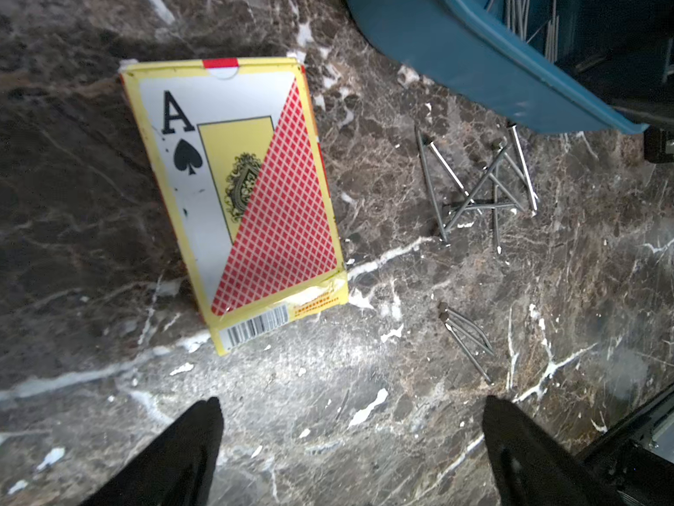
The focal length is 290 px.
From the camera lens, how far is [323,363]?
0.168 m

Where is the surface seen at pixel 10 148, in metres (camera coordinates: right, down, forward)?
(-0.110, -0.033, 0.105)

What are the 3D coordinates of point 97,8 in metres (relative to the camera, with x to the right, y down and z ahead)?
(-0.087, -0.084, 0.110)

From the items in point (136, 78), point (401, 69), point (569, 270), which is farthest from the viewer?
point (569, 270)

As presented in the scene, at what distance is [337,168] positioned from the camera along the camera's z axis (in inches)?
6.26

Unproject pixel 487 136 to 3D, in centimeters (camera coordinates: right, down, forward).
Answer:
(11.3, -8.1, 21.1)

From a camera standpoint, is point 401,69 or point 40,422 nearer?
point 40,422

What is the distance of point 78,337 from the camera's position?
11.9 cm

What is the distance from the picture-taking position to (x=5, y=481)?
0.375 ft

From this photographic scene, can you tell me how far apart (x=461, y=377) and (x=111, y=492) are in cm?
21.8

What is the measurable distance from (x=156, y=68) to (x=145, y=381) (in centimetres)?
11.4

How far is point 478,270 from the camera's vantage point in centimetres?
22.0

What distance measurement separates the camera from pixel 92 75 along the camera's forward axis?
0.112 meters

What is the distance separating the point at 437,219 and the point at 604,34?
20.7 centimetres

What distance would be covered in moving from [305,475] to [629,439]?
462mm

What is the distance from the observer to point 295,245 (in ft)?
0.438

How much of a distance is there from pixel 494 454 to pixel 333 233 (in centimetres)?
9.9

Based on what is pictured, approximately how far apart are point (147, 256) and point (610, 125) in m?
0.257

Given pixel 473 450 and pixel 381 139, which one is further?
pixel 473 450

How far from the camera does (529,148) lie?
23.6 centimetres

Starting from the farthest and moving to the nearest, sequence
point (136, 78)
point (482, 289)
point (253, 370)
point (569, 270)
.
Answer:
point (569, 270), point (482, 289), point (253, 370), point (136, 78)

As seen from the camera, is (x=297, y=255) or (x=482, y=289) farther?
(x=482, y=289)

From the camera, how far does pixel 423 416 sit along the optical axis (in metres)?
0.208
